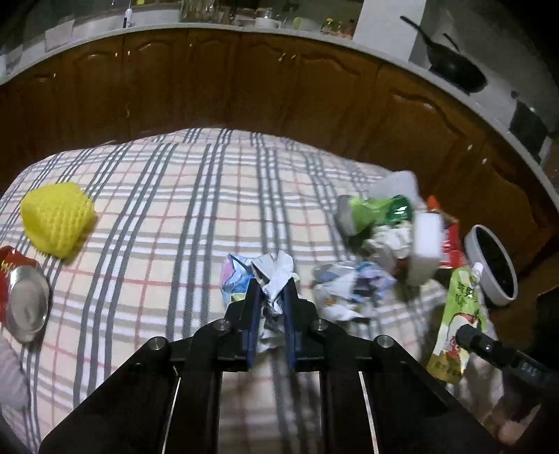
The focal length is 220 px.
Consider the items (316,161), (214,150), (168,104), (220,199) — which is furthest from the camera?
(168,104)

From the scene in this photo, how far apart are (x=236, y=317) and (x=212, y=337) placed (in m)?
0.018

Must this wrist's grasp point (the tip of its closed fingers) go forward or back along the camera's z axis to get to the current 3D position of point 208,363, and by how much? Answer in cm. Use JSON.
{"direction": "back", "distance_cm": 7.3}

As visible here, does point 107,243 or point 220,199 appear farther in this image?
point 220,199

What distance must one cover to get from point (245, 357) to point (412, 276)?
0.654ft

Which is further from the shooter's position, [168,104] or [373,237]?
[168,104]

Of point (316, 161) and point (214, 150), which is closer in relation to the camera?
point (214, 150)

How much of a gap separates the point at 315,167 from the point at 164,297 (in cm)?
27.8

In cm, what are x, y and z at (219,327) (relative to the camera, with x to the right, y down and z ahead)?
(-1.9, 3.8, 7.7)

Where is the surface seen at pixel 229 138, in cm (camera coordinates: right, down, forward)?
(-9.3, -21.4, 46.6)

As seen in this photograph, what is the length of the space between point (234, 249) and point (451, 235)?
28.6 cm

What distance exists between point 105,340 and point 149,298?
5.5 centimetres

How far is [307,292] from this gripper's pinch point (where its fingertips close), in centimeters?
6.6

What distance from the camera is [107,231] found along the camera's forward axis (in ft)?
0.576

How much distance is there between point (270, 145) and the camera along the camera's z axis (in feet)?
1.514

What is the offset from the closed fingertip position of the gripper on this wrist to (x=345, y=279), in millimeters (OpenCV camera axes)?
(54, 0, 14)

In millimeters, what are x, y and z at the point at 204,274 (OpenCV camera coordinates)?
(-55, 37, 174)

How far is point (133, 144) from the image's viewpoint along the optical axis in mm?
280

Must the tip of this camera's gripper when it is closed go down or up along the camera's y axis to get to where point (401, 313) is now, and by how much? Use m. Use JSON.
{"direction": "down", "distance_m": 0.052}

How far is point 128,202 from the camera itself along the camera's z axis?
206 mm

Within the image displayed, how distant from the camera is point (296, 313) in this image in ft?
0.295

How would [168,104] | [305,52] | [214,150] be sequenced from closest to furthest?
[214,150]
[305,52]
[168,104]

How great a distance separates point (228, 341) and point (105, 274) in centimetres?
15.0

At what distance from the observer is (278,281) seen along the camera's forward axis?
0.402 ft

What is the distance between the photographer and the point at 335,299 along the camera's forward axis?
5.57 inches

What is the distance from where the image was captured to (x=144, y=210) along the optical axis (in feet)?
0.672

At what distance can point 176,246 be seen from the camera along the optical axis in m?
0.186
